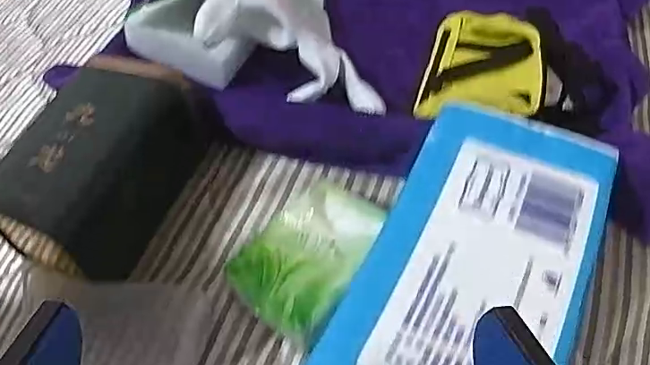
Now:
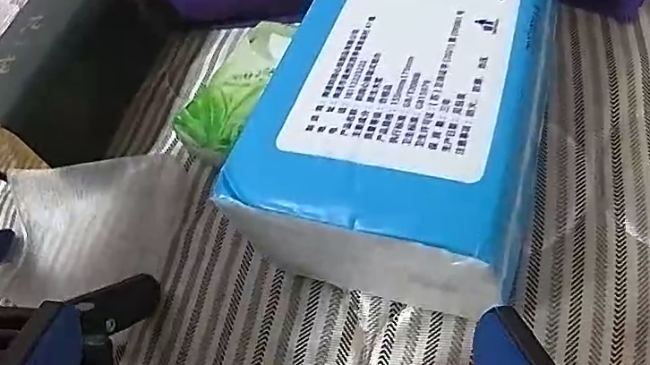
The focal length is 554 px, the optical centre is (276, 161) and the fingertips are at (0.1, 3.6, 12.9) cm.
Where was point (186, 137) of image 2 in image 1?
[237, 287]
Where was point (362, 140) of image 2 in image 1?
out of view
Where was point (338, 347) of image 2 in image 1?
out of view
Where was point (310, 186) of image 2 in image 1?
out of view
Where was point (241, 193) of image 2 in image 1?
out of view
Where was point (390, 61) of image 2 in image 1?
[465, 301]
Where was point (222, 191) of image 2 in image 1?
out of view
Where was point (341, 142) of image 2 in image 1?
out of view
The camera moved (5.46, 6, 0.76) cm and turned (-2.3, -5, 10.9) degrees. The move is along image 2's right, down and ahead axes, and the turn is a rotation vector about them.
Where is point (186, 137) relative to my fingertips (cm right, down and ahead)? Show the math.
Match in image 1: (237, 287)
Lens distortion: small
With the camera's turn undone = (237, 287) rotated by (2.3, 5, -10.9) degrees = (307, 264)
Shift in y = 264 - 137 = 127 px
Pixels from centre = 264 - 161 = 103 px
Depth = (focal length · move down - pixels from centre · move ahead) / shift = (554 · 6 - 103 · 0.76) / 127 = (3324 - 78.28) / 127 = 3245.72 / 127 = 25.6 cm
Right of the camera = (x - centre x) · depth / focal length = (186 - 276) · 25.6 / 554 = -4.2 cm
Down from the camera = (y - centre y) · depth / focal length = (137 - 161) · 25.6 / 554 = -1.1 cm
From the fingertips = (right, down, depth) - fingertips = (-4.2, -1.1, 25.6) - (0.1, 3.6, 12.9) = (-4.3, -4.7, 12.7) cm
Between the fingers? no
